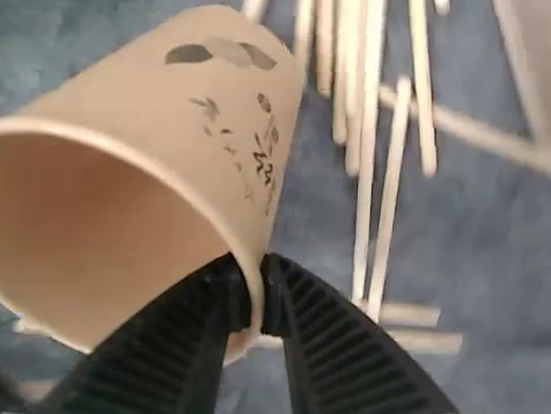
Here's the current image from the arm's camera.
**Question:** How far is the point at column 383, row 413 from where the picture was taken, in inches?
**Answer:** 3.3 in

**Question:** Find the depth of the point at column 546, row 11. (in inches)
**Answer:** 6.7 in

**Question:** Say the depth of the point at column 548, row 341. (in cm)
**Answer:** 25.4 cm

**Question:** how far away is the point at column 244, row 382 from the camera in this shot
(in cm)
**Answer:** 25.1 cm

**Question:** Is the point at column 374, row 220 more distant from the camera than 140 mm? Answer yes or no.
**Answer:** yes

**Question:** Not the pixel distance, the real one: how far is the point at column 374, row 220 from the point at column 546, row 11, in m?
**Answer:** 0.103 m

